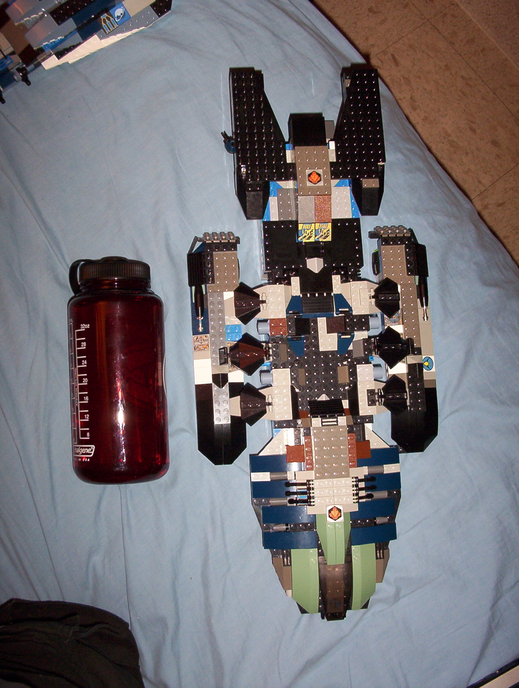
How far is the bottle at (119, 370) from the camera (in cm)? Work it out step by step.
Edges: (113, 255), (122, 483)
Physical size ~ 21.4 cm
Size in the image = sqrt((122 - 113)**2 + (483 - 255)**2) = 228 px
Focal length ~ 780 px
Depth = focal length * physical size / size in the image = 780 * 21.4 / 228 = 73.2 cm
